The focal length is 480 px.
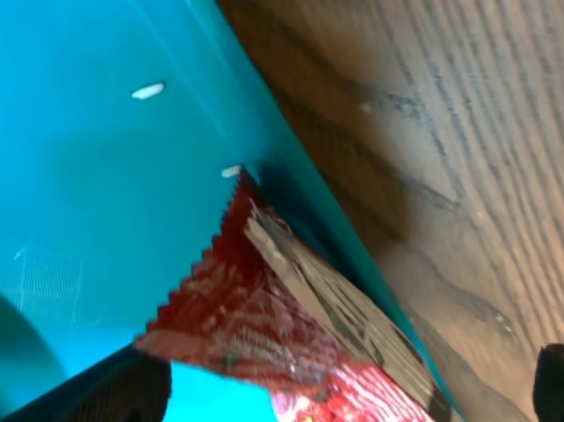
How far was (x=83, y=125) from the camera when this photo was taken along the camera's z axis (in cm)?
11.5

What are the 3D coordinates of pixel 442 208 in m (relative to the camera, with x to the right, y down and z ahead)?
(0.046, -0.001, 0.131)

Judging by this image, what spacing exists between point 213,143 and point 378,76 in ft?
0.144

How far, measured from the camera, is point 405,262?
0.451 ft

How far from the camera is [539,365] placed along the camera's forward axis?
3.51 inches

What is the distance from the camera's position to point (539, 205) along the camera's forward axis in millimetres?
132

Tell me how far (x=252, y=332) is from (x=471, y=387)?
0.339 ft

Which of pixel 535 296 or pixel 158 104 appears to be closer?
pixel 158 104

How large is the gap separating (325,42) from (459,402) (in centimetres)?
12.9

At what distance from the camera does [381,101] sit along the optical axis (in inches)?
4.67

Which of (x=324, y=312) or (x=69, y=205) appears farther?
(x=69, y=205)

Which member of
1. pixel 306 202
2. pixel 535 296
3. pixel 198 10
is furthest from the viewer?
pixel 535 296

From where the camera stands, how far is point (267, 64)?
11.5 cm

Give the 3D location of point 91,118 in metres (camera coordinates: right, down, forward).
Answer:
(-0.043, -0.021, 0.115)

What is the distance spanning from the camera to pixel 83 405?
0.073m

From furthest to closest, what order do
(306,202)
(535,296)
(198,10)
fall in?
(535,296), (306,202), (198,10)

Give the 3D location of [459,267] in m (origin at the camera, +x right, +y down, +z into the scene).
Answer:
(0.054, 0.017, 0.139)

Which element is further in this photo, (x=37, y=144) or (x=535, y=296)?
(x=535, y=296)

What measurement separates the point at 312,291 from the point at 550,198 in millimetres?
84

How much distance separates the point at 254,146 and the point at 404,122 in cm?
4.0

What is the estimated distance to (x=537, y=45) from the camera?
0.375 feet

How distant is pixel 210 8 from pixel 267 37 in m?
0.021

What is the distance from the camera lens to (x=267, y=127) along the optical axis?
0.108 m
